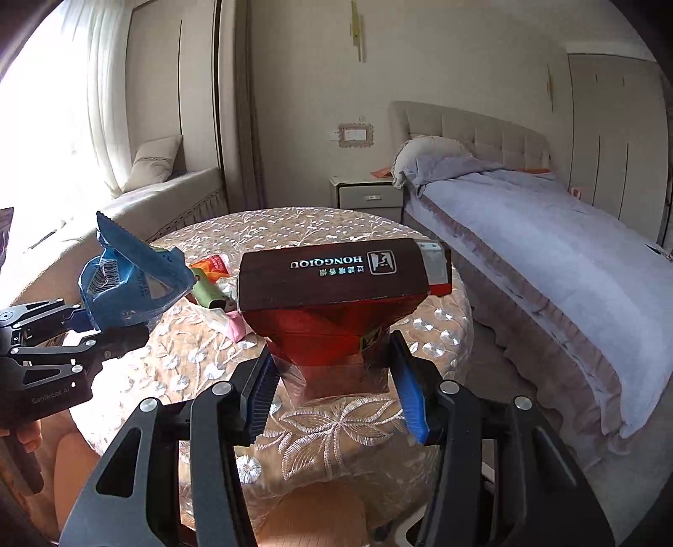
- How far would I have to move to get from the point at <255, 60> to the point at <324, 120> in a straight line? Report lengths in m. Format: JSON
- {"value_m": 0.76}
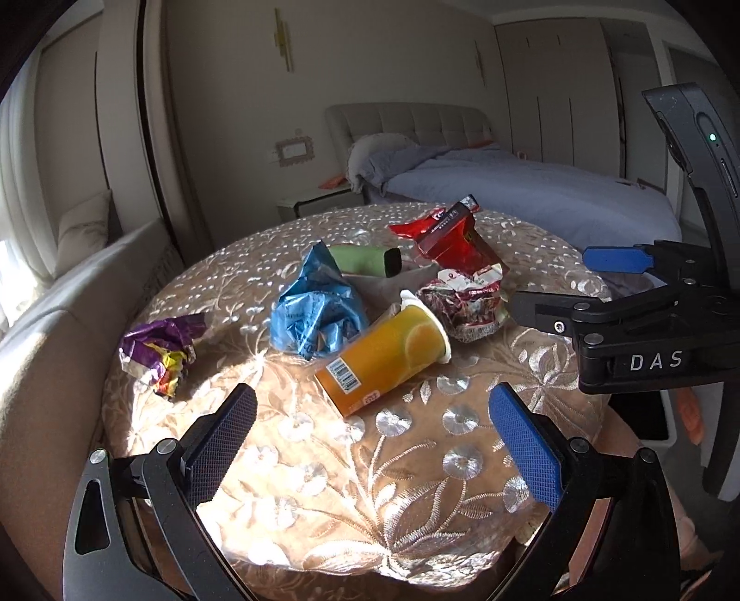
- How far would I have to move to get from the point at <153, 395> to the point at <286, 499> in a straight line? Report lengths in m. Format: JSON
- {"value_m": 0.19}
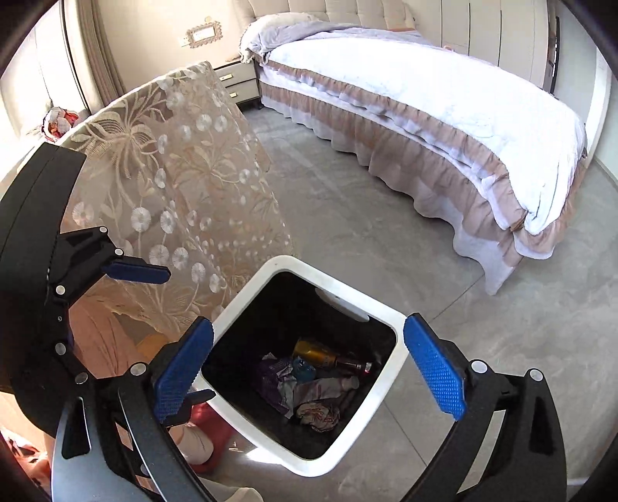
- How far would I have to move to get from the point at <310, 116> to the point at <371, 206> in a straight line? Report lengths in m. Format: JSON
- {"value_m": 0.63}
